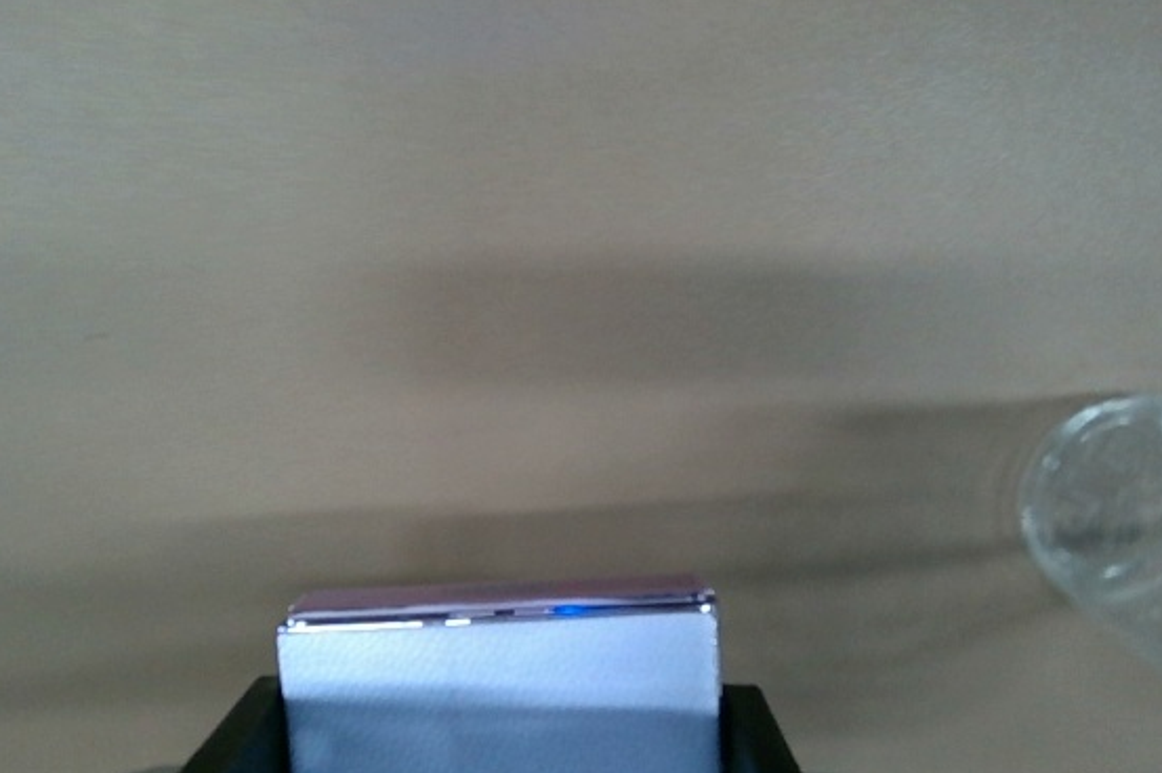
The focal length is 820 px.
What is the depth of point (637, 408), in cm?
21.2
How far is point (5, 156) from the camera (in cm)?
17.7
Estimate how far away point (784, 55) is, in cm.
19.6
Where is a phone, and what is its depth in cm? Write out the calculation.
Location: (507, 746)
Edge pixels: (292, 759), (716, 744)
Apparent size = √((716 - 292)² + (759 - 744)²) = 424 px
True size ≈ 7.2 cm
Distance = focal length × true size / apparent size = 820 × 7.2 / 424 = 13.9 cm
